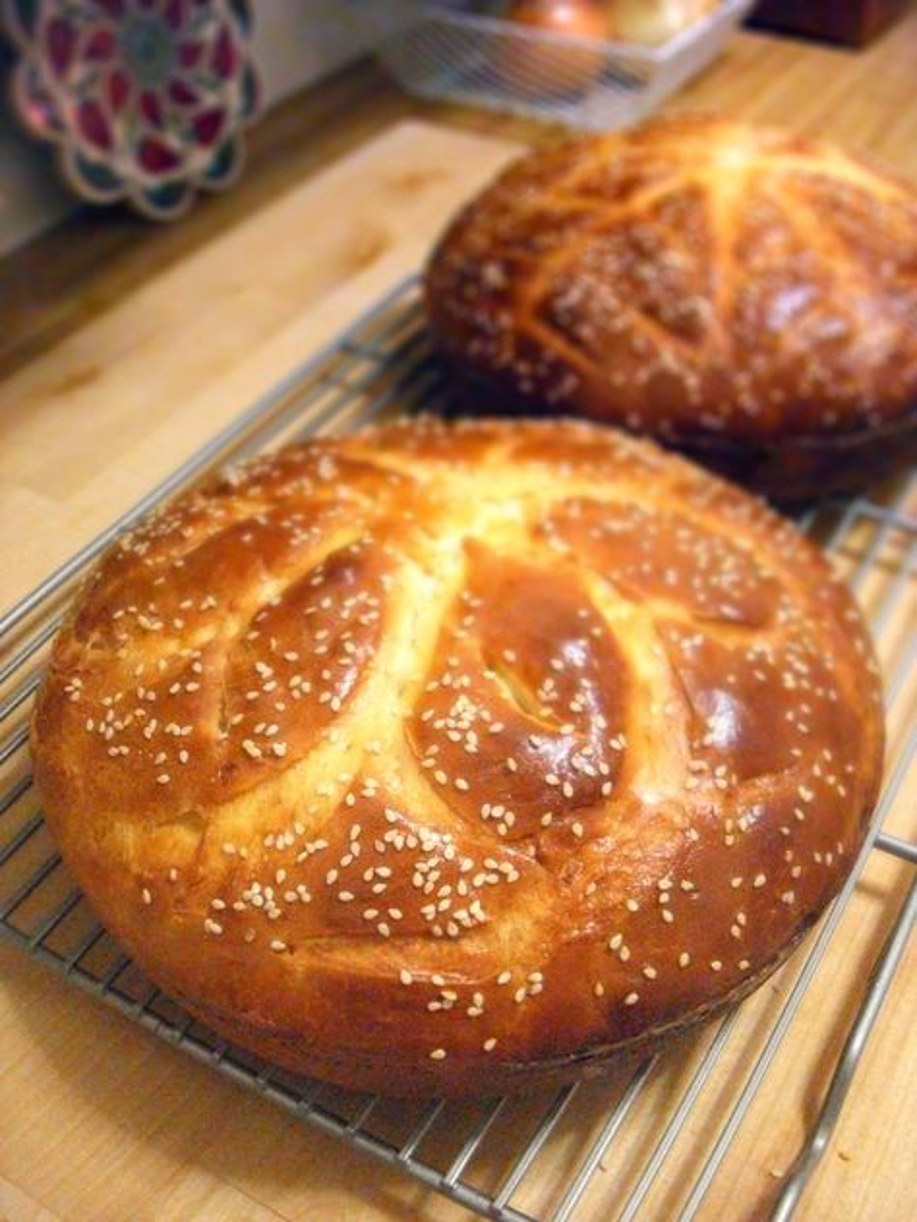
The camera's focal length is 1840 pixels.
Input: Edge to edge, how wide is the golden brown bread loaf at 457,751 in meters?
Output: 0.215 m
